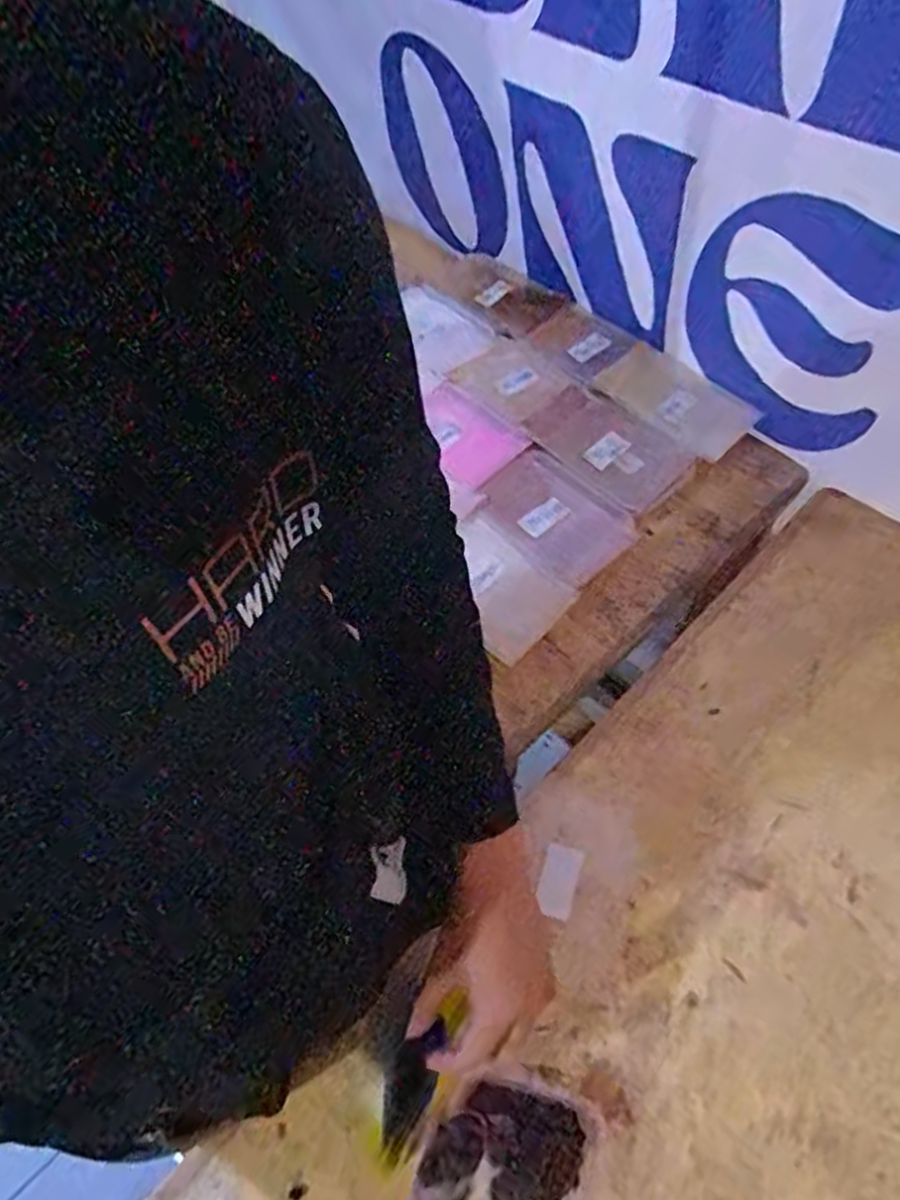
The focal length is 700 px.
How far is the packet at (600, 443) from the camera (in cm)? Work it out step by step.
Edges: (535, 413), (666, 496)
Real size ≈ 19.6 cm
Size in the image = √((666 - 535)² + (496 - 413)²) = 155 px
Depth = focal length × real size / size in the image = 700 × 19.6 / 155 = 88.5 cm
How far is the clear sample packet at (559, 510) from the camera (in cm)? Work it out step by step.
Edges: (497, 473), (608, 564)
Real size ≈ 17.2 cm
Size in the image = √((608 - 497)² + (564 - 473)²) = 144 px
Depth = focal length × real size / size in the image = 700 × 17.2 / 144 = 83.6 cm
